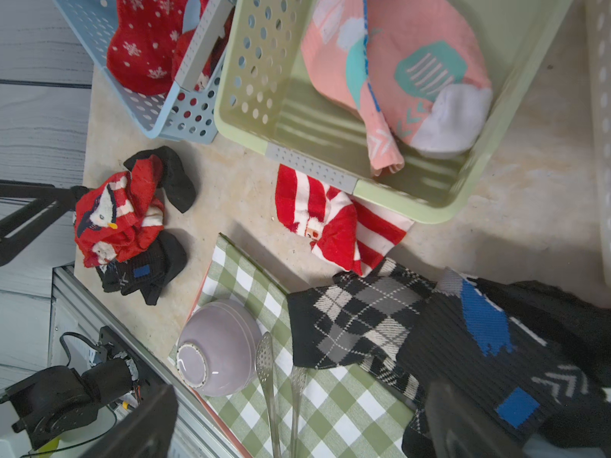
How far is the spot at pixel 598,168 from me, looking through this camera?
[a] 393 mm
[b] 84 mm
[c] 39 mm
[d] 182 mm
d
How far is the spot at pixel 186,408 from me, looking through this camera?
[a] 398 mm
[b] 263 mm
a
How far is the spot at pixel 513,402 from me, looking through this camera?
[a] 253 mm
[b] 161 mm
b
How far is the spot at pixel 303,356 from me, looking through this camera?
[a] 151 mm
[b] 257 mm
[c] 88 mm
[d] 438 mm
b
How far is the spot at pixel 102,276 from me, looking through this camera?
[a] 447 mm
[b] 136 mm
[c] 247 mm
a
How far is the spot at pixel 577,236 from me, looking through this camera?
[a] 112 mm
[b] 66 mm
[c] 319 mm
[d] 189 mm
d
